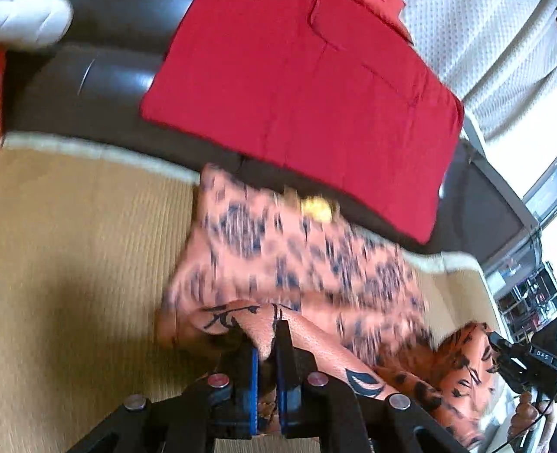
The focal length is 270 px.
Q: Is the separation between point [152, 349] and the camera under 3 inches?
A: no
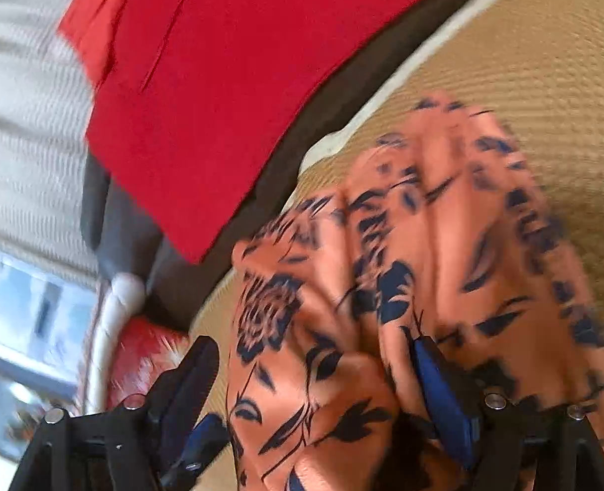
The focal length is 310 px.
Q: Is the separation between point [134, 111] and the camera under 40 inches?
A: yes
